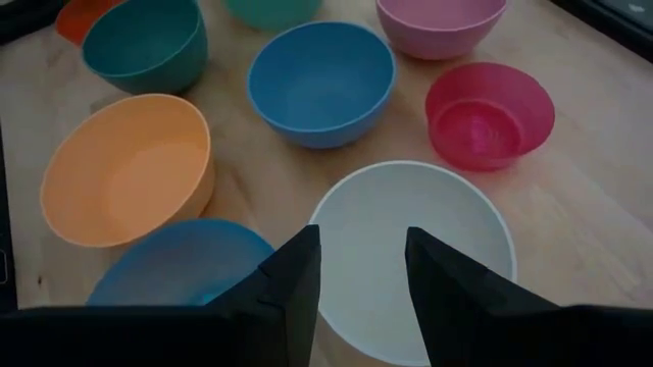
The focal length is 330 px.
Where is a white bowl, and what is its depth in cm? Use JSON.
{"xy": [398, 195], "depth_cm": 28.9}
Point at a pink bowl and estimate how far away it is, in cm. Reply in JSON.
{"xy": [436, 31], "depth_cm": 34.0}
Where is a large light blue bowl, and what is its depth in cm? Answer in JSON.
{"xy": [320, 81], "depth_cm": 39.8}
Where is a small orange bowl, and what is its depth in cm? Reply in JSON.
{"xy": [130, 174], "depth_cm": 38.7}
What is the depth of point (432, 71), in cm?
41.1
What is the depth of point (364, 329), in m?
0.24
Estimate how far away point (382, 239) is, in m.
0.30
